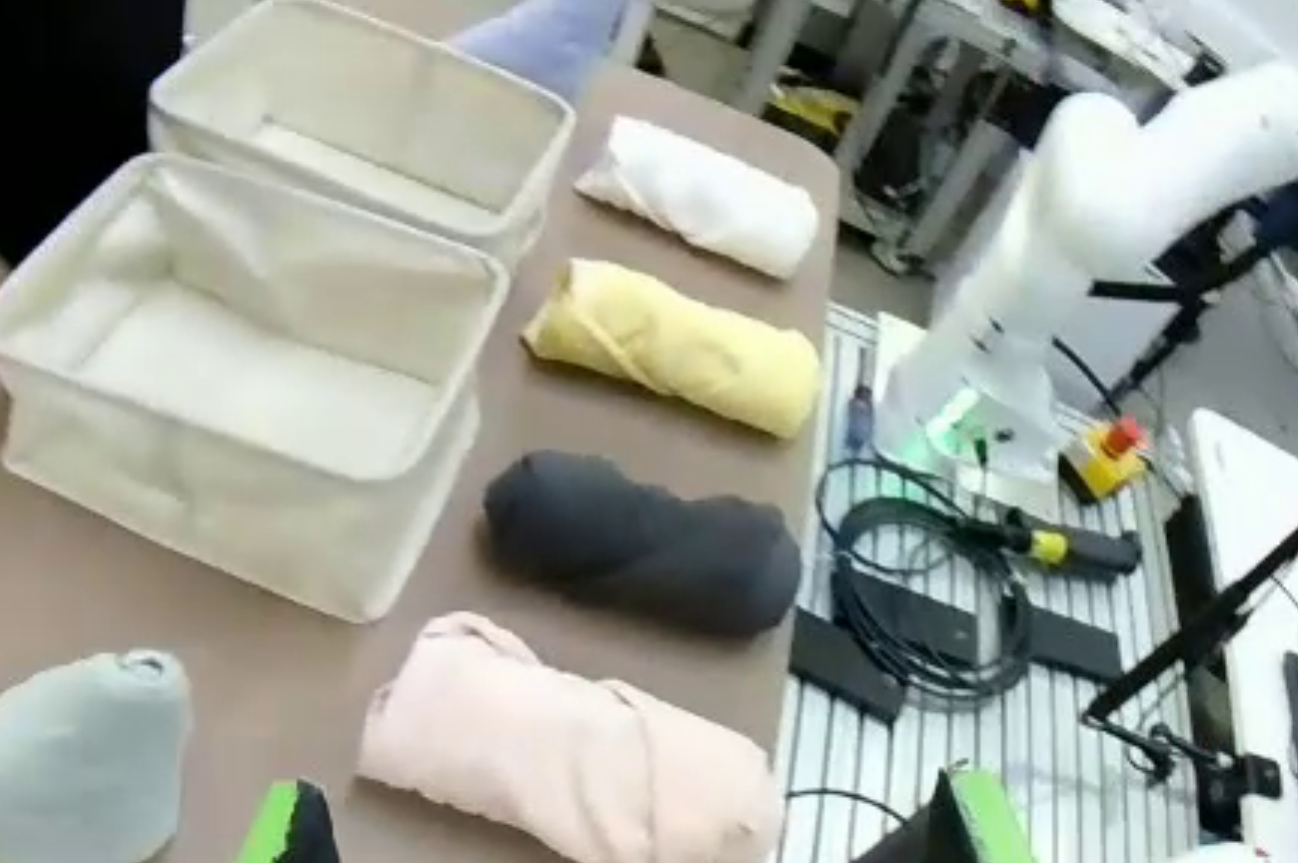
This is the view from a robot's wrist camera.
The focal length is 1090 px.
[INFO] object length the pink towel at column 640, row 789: 233 mm.
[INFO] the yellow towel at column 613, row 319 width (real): 76 mm.
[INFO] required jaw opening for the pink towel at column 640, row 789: 96 mm.
